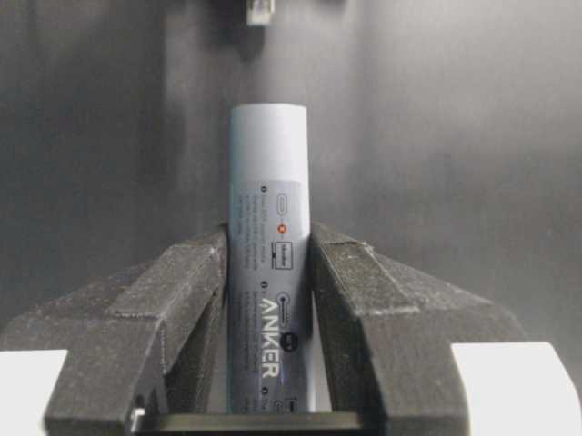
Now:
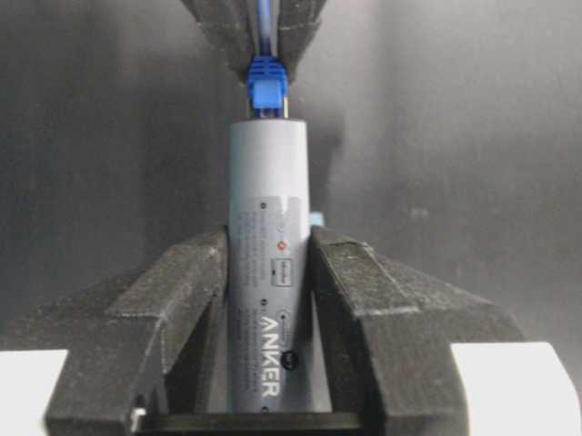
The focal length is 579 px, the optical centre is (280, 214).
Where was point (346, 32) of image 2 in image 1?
out of view
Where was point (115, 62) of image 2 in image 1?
out of view
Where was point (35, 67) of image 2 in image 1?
out of view
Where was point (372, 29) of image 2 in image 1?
out of view
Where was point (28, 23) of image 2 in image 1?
out of view
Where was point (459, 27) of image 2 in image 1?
out of view
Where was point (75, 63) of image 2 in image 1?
out of view
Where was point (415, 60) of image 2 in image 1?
out of view
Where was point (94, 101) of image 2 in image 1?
out of view
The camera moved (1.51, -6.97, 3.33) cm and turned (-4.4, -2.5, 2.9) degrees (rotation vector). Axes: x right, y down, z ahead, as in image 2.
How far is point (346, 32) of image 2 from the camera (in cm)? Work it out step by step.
In image 1: out of view, so can't triangulate
Depth ≈ 19.6 cm
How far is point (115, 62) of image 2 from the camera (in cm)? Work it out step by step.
In image 1: out of view, so can't triangulate
Depth ≈ 19.5 cm
